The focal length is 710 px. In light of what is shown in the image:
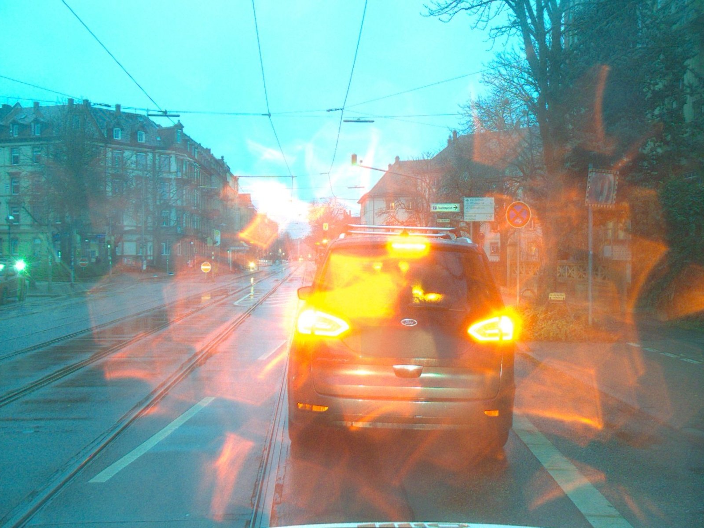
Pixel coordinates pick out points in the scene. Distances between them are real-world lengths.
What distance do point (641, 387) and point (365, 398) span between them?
5385 mm

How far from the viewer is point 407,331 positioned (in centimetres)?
517

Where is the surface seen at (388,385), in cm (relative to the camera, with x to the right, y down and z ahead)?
(26, 83, 508)

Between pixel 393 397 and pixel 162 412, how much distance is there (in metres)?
3.18

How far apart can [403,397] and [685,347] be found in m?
9.12

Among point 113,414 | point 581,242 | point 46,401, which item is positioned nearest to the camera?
point 113,414

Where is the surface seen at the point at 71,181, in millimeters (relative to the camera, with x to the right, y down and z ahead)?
(-23948, -6677, 61611)

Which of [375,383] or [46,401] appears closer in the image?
[375,383]

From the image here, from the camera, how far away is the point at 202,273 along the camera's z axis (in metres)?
46.8

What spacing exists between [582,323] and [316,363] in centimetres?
1027

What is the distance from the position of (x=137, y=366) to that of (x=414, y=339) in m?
6.41

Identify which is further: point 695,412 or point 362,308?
point 695,412

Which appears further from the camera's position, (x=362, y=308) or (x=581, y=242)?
(x=581, y=242)

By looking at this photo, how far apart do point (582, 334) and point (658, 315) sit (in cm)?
451

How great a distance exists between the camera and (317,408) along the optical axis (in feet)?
16.2

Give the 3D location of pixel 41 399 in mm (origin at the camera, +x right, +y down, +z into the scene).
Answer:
(-3483, 1449, 8101)

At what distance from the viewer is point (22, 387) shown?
8821 millimetres

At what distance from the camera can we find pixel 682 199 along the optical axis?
634 inches

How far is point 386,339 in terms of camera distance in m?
5.14

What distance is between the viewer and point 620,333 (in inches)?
570

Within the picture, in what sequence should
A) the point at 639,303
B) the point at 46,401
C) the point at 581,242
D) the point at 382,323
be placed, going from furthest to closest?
the point at 581,242 → the point at 639,303 → the point at 46,401 → the point at 382,323

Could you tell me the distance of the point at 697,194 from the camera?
1636 centimetres

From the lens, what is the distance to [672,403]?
26.1 feet
